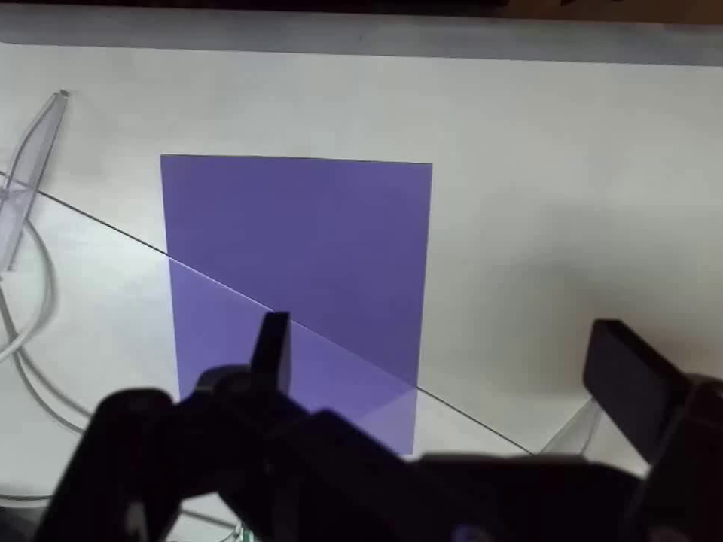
depth to the point at [565, 114] (cm)	51.8
d_depth(the point at [491, 410], the point at [291, 124]) (cm)	9.7
the point at [144, 281] to the point at [384, 277] straight line (cm)	24.7
the point at [604, 91] depth value (cm)	51.2
depth reading for the point at [144, 281] (cm)	56.2
the point at [223, 145] to the point at [291, 124] straight line (cm)	6.9
